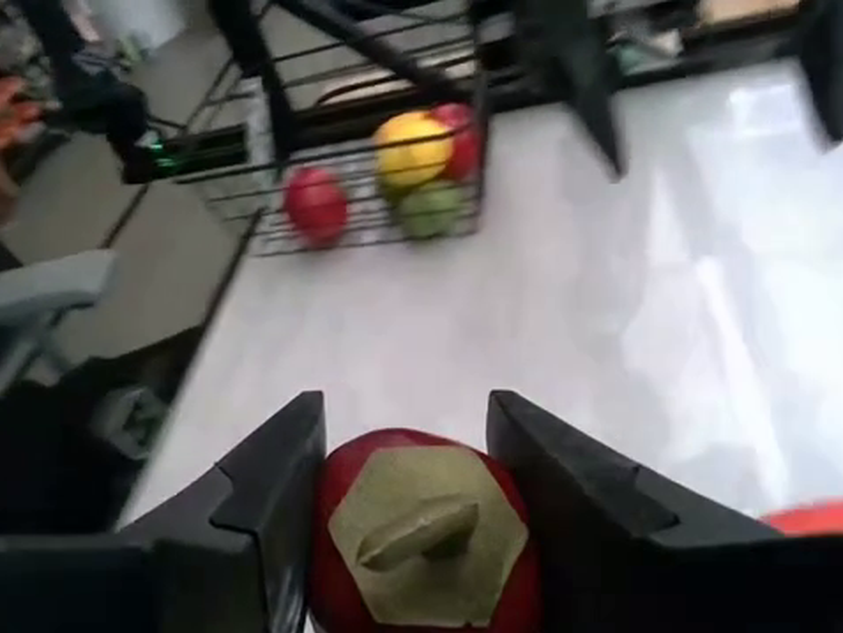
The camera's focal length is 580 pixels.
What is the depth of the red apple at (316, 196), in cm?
54.3
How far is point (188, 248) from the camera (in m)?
0.656
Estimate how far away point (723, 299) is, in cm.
39.4
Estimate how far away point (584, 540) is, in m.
0.073
